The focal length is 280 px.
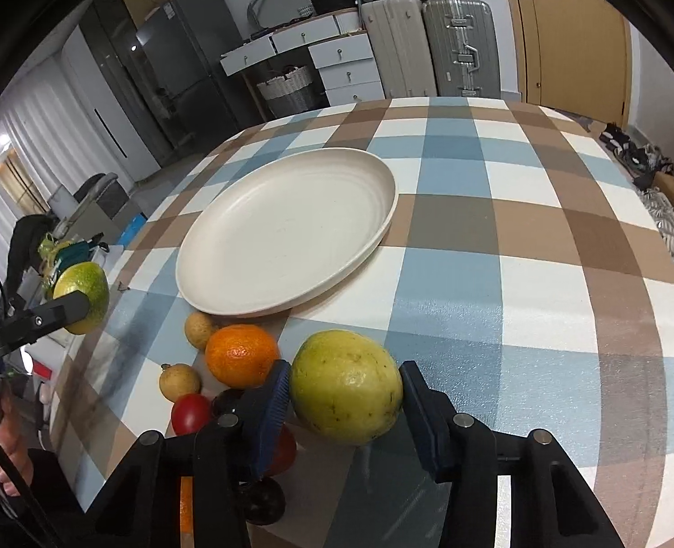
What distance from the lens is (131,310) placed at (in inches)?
9.71

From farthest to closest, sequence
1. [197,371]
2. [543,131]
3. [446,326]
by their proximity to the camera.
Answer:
[543,131], [197,371], [446,326]

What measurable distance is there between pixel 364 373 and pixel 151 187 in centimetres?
366.3

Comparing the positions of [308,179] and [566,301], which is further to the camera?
[308,179]

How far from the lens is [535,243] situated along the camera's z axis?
6.26 inches

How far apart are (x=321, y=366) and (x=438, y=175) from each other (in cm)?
21.1

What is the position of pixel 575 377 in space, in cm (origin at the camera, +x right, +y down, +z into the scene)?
(12.7, 5.1, 9.8)

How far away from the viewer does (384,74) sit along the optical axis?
4.406 feet

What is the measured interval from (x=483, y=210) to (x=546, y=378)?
0.443ft

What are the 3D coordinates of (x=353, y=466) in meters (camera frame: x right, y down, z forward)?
(0.008, 0.090, 0.108)

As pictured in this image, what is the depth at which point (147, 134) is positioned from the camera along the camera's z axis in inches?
97.15

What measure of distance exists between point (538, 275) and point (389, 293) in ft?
0.330

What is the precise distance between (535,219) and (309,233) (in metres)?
0.182

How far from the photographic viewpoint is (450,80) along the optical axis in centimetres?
121.3

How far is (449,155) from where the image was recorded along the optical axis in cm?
25.6

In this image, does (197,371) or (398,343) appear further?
(197,371)

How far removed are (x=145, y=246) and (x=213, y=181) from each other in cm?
14.5

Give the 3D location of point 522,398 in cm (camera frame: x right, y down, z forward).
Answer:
(9.2, 5.9, 10.4)

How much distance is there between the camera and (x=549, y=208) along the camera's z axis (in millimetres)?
176

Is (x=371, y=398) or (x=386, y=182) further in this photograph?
(x=386, y=182)

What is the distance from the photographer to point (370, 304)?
0.546 feet

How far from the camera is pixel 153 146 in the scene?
2.655 meters

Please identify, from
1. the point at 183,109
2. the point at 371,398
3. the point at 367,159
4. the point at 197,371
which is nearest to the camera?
the point at 371,398
